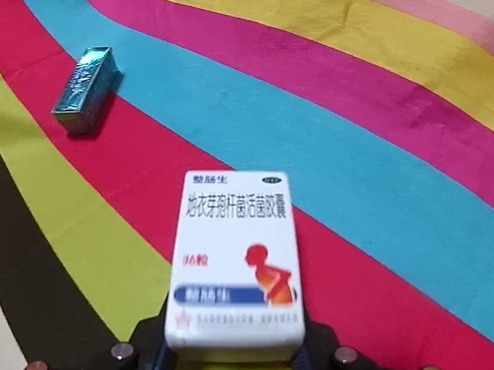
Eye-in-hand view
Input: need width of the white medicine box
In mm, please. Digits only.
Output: 44
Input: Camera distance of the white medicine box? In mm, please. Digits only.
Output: 102
